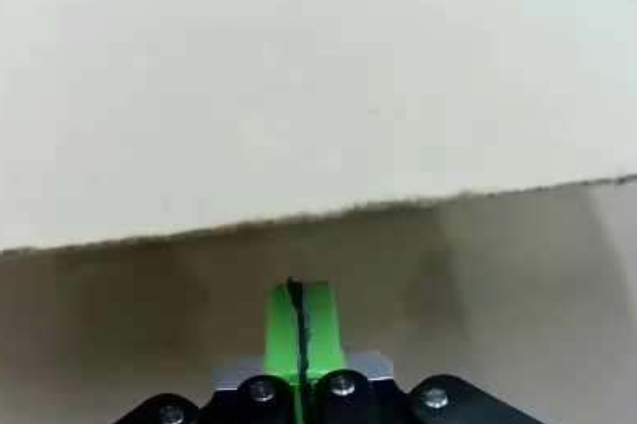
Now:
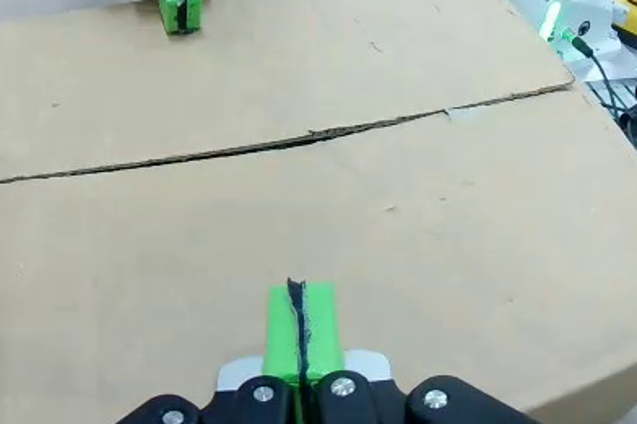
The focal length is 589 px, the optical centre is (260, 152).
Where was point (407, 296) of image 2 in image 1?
out of view
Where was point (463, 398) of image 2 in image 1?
on the gripper
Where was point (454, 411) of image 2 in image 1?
on the gripper
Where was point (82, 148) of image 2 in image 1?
out of view
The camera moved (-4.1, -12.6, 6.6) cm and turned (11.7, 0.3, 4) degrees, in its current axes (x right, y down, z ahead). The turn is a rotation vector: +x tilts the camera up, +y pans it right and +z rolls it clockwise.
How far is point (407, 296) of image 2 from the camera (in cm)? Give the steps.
Same point in image 1: out of view, so can't triangulate
Estimated depth ~ 17.5 cm
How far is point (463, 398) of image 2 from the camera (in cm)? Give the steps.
Same point in image 1: it moves with the camera, so can't triangulate
Estimated depth ~ 9.4 cm
